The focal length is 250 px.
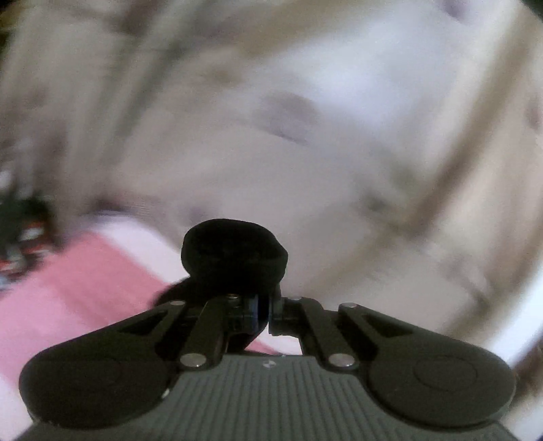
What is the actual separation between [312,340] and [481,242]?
1.936ft

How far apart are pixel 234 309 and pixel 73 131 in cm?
49.7

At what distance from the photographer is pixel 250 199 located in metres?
0.454

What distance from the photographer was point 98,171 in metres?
0.394

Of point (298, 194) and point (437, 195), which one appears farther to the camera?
point (298, 194)

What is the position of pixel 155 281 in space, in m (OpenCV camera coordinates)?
(-0.184, 0.084, 0.380)

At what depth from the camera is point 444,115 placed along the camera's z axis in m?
0.339

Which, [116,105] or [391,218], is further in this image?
[391,218]

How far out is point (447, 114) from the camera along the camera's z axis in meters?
0.336

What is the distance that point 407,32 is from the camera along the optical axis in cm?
28.8

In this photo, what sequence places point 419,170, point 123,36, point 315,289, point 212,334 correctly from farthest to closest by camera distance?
point 315,289 → point 419,170 → point 123,36 → point 212,334

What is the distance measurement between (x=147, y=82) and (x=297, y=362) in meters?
0.418

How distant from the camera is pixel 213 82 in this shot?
33.9 cm

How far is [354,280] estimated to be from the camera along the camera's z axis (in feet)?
1.620

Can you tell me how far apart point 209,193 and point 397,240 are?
0.341 m

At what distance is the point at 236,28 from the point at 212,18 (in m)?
0.041

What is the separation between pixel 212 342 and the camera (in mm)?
69

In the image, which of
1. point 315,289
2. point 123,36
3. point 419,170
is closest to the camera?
point 123,36

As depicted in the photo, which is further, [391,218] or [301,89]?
[391,218]

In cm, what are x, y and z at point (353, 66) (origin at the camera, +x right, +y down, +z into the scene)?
(13.7, -26.4, 33.4)

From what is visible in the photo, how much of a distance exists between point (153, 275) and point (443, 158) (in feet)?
1.756

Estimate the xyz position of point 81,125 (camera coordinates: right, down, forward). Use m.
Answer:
(-0.347, -0.194, 0.348)

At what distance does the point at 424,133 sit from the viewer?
1.188 feet
